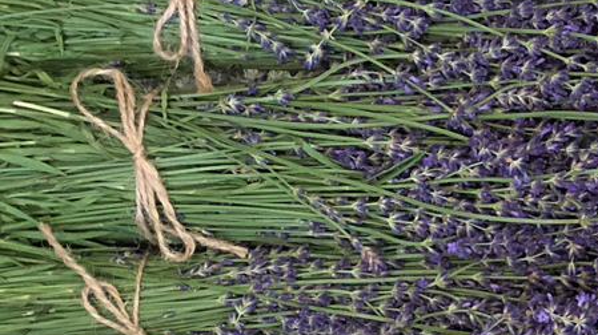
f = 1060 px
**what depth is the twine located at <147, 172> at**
59.7 centimeters.

